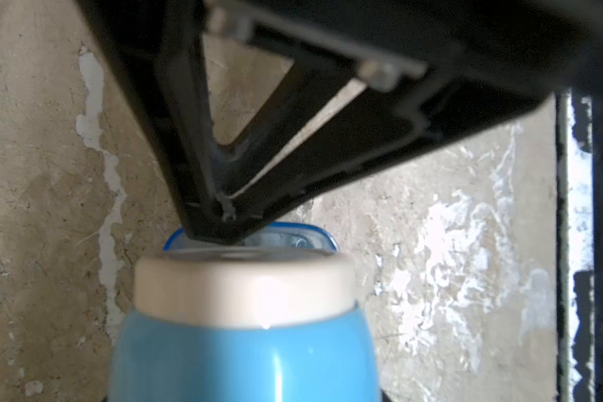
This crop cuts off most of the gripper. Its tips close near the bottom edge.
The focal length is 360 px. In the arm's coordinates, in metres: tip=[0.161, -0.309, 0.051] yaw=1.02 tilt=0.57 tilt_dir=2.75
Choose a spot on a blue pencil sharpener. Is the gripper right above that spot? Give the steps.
Blue pencil sharpener: pixel (245, 384)
Spot straight below the gripper: (251, 401)
Offset right in the picture: about 0.003 m
Offset up in the picture: about 0.020 m
Picture right, in the arm's axes = (cos(yaw), sin(yaw)) = (cos(1.02), sin(1.02)) = (0.523, 0.852)
Picture up, in the arm's axes = (-sin(yaw), cos(yaw)) = (-0.852, 0.523)
Move = offset right * picture right + offset up * picture up = 0.003 * (0.523, 0.852) + 0.020 * (-0.852, 0.523) = (-0.015, 0.013) m
Goal = tip + move = (0.161, -0.309) + (-0.015, 0.013) = (0.146, -0.296) m
Length of the move = sqrt((-0.015)^2 + 0.013^2) = 0.01985 m
Lined up (within 0.02 m)? 0.01985 < 0.02, so yes
